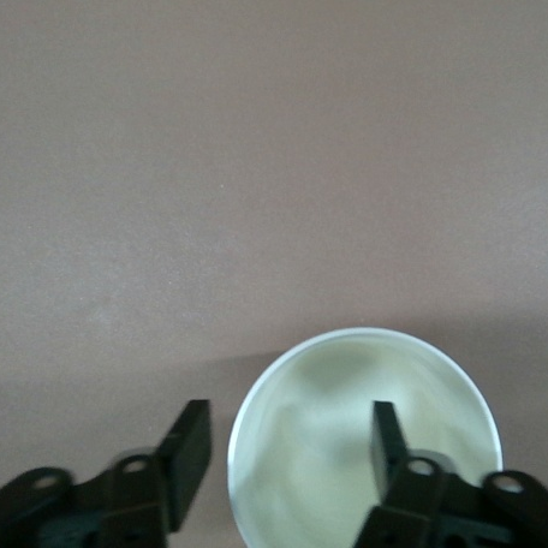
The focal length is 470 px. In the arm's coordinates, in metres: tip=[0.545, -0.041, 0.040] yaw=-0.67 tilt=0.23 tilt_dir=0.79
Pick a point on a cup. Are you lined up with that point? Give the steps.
Cup: at (303, 488)
Going straight down, the gripper lands at: (291, 426)
Gap right in the picture: about 0.004 m
Gap up in the picture: about -0.025 m
Picture right, in the arm's axes = (cos(yaw), sin(yaw)) = (cos(-0.67), sin(-0.67)) = (0.784, -0.621)
Picture up, in the arm's axes = (-sin(yaw), cos(yaw)) = (0.621, 0.784)
Move = gap right * picture right + gap up * picture up = 0.004 * (0.784, -0.621) + (-0.025) * (0.621, 0.784) = (-0.012, -0.022) m
Goal = tip + move = (0.545, -0.041) + (-0.012, -0.022) = (0.533, -0.063) m
Distance to move = sqrt((-0.012)^2 + (-0.022)^2) = 0.025 m
Lined up (within 0.02 m)? 0.025 >= 0.02, so no
